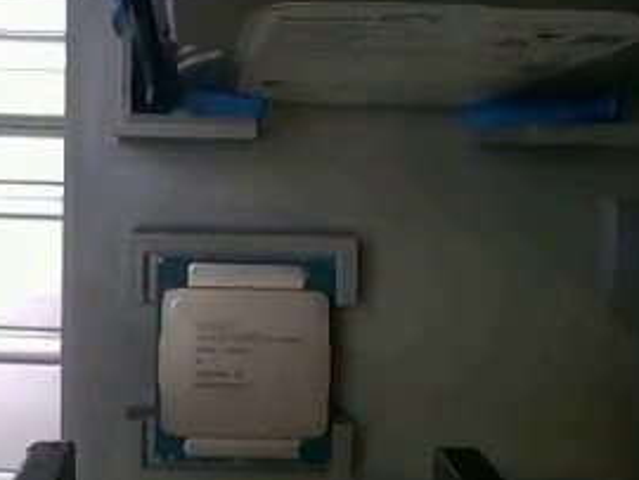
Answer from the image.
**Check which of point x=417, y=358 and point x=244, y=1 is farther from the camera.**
Point x=417, y=358

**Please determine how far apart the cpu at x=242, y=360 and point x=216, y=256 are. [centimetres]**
Approx. 2.7 centimetres

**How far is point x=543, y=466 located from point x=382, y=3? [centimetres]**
Approx. 17.1 centimetres

